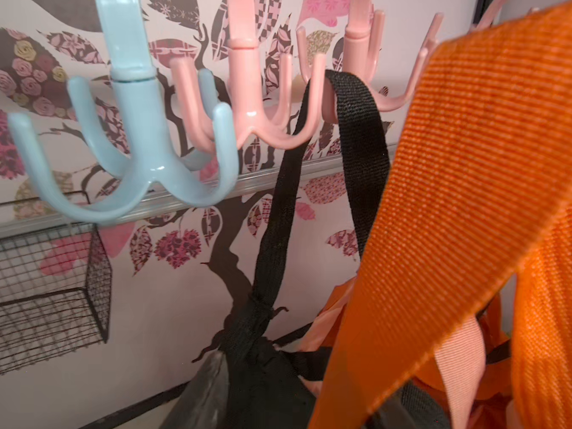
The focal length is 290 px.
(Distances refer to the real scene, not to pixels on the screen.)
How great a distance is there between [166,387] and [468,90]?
767mm

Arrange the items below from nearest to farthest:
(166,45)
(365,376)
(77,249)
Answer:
(365,376) → (166,45) → (77,249)

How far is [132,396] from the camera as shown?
23.95 inches

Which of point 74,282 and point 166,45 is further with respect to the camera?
point 74,282

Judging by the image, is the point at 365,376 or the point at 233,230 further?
the point at 233,230

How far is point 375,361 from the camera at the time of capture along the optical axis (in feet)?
0.238

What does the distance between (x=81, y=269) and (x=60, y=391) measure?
242 mm

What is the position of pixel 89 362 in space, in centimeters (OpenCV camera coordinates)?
(-36.8, 25.9, 53.4)

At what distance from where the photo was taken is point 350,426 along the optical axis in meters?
0.074

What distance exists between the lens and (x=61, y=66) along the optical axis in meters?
0.354

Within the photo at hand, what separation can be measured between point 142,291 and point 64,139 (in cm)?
28.1

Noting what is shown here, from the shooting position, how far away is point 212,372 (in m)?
0.082

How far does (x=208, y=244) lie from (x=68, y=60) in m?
0.347

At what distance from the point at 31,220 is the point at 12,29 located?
225 mm

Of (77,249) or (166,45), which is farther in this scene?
(77,249)

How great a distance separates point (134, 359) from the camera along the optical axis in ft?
1.905

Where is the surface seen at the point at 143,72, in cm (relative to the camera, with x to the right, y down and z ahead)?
(-4.9, -4.6, 9.7)

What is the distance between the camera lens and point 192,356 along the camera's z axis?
65.5cm

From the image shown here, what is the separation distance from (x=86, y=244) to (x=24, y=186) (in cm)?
11.1

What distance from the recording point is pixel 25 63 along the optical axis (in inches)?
13.29

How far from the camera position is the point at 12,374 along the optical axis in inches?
18.58

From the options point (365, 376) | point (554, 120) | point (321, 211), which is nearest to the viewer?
point (554, 120)

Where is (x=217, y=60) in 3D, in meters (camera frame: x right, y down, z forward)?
(-0.107, -0.226, 0.438)
